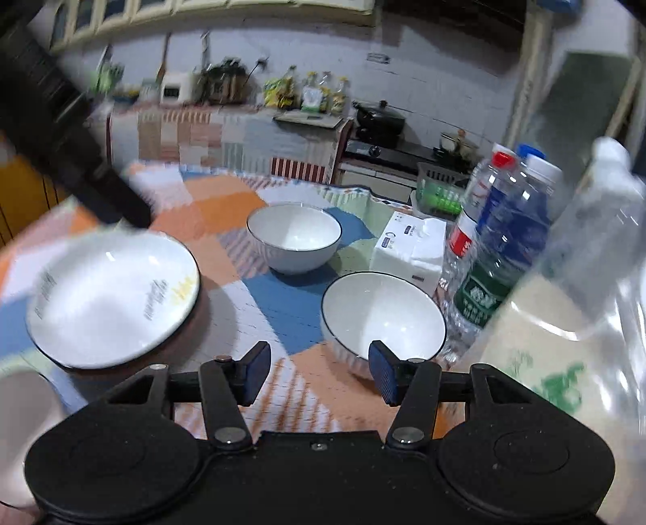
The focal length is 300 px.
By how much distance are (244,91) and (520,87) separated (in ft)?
4.59

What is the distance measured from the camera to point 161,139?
1305 mm

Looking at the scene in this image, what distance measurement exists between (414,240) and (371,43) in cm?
148.9

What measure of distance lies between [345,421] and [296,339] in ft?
0.33

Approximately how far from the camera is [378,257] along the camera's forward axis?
38.8cm

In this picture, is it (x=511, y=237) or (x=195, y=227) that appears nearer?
(x=511, y=237)

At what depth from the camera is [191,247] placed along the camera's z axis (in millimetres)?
409

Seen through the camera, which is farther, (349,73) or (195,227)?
(349,73)

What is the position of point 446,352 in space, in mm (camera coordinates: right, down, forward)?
(142, 79, 307)

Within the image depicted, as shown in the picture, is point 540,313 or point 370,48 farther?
point 370,48

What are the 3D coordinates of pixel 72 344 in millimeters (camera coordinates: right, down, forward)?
(-241, 62, 217)

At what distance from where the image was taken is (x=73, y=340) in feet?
0.73

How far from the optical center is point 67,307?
0.813ft

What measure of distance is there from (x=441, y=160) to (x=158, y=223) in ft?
4.43

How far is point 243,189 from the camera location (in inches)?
22.81

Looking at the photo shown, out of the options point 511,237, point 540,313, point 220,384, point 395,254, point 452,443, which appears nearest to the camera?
point 452,443

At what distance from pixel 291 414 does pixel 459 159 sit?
58.03 inches

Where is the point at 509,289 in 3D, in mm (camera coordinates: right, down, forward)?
(171, 7, 231)

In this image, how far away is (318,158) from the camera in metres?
1.28

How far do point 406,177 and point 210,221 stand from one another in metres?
1.06

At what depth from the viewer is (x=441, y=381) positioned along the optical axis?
8.7 cm

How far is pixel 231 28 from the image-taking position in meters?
1.24

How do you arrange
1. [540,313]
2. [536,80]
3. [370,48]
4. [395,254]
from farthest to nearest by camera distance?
1. [370,48]
2. [536,80]
3. [395,254]
4. [540,313]
